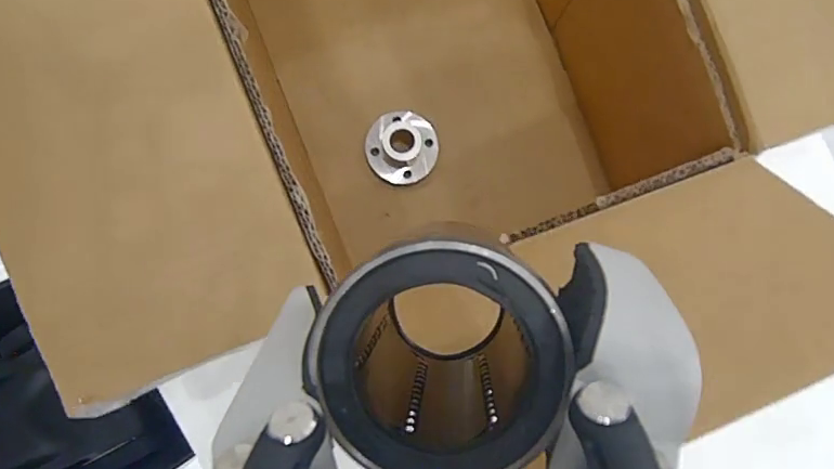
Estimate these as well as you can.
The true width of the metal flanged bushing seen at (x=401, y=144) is 56 mm.
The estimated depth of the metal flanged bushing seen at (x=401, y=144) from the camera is 396 mm.
